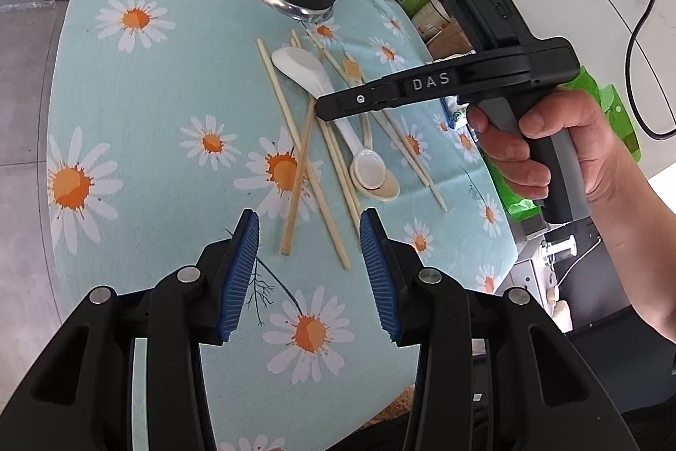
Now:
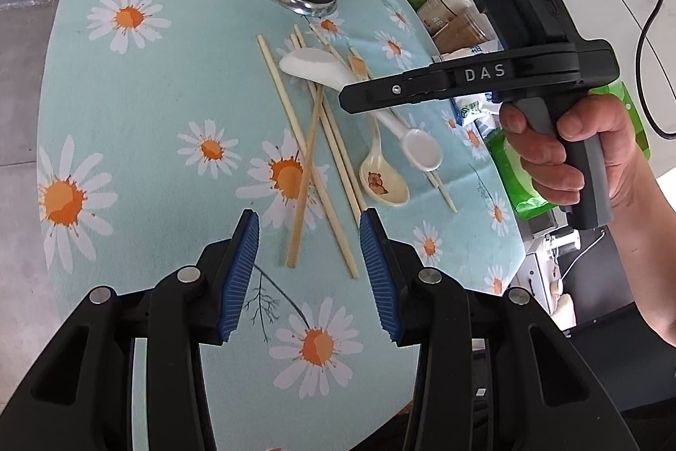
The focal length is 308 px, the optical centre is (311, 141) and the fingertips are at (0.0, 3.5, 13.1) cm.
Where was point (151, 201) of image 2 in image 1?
[154, 189]
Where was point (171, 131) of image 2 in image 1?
[173, 127]
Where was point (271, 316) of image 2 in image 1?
[265, 301]
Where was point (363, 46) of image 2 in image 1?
[358, 51]
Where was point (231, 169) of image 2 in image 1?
[230, 162]
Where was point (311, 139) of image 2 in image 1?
[306, 136]
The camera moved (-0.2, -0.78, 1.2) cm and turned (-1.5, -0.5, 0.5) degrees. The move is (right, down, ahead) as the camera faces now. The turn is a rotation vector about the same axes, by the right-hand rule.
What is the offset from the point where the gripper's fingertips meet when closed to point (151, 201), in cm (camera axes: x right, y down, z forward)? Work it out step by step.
In image 1: (154, 189)
Lens distortion: too large to triangulate
Depth ≈ 13.9 cm
Right of the camera ≈ -8.2 cm
Down from the camera ≈ 3.0 cm
Offset = (right, down, depth) − fingertips = (-8.2, 3.0, 13.9) − (0.0, 3.5, 13.1) = (-8.2, -0.5, 0.8) cm
Is that point where the fingertips would close? no
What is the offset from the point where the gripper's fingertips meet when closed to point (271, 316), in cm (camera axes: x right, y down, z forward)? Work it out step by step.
In image 1: (265, 301)
Lens distortion: too large to triangulate
Depth ≈ 14.3 cm
Right of the camera ≈ -2.1 cm
Down from the camera ≈ 9.3 cm
Offset = (right, down, depth) − fingertips = (-2.1, 9.3, 14.3) − (0.0, 3.5, 13.1) = (-2.1, 5.8, 1.2) cm
Is that point where the fingertips would close? no
